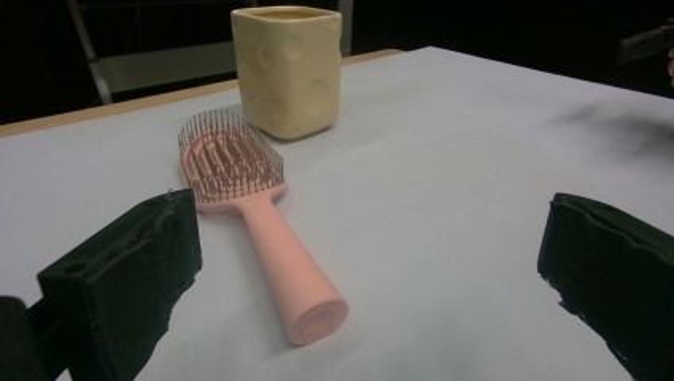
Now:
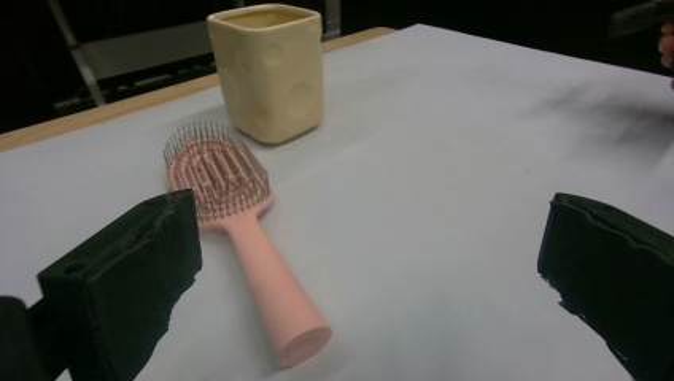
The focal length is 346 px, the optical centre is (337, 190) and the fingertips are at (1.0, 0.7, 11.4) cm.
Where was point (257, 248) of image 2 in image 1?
[271, 225]
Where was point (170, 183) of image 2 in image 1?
[183, 167]
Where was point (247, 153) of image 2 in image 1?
[262, 142]
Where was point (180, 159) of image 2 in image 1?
[194, 146]
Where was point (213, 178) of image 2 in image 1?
[228, 164]
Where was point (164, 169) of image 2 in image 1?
[178, 153]
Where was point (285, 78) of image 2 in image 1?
[304, 72]
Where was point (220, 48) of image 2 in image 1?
[241, 41]
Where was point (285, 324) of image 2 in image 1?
[298, 298]
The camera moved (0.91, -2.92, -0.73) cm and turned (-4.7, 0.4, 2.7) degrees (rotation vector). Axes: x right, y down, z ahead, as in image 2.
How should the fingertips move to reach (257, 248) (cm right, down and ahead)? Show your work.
In image 1: (271, 225)
Lens distortion: small
Corrected for the turn = (271, 225) rotated by (4.7, -0.4, -2.7) degrees = (270, 200)
Shift in y = 200 - 248 = -48 px
Pixels from centre = 200 - 190 = 10 px
Depth = (focal length * move down - pixels from centre * move ahead) / shift = (346 * (-2.92) - 10 * (-0.73)) / (-48) = (-1010.32 - (-7.3)) / (-48) = -1003.02 / (-48) = 20.9 cm
Right of the camera = (x - centre x) * depth / focal length = (257 - 337) * 20.9 / 346 = -4.8 cm
Down from the camera = (y - centre y) * depth / focal length = (248 - 190) * 20.9 / 346 = 3.5 cm
Offset = (right, down, depth) - fingertips = (-4.8, 3.5, 20.9) - (1.0, 0.7, 11.4) = (-5.8, 2.8, 9.5) cm
Between the fingers? no
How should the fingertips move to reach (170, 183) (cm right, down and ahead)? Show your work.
In image 1: (183, 167)
Lens distortion: small
Corrected for the turn = (183, 167) rotated by (4.7, -0.4, -2.7) degrees = (177, 146)
Shift in y = 146 - 183 = -37 px
Pixels from centre = 146 - 190 = -44 px
Depth = (focal length * move down - pixels from centre * move ahead) / shift = (346 * (-2.92) - (-44) * (-0.73)) / (-37) = (-1010.32 - 32.12) / (-37) = -1042.44 / (-37) = 28.2 cm
Right of the camera = (x - centre x) * depth / focal length = (170 - 337) * 28.2 / 346 = -13.6 cm
Down from the camera = (y - centre y) * depth / focal length = (183 - 190) * 28.2 / 346 = -0.6 cm
Offset = (right, down, depth) - fingertips = (-13.6, -0.6, 28.2) - (1.0, 0.7, 11.4) = (-14.6, -1.3, 16.8) cm
Between the fingers? no
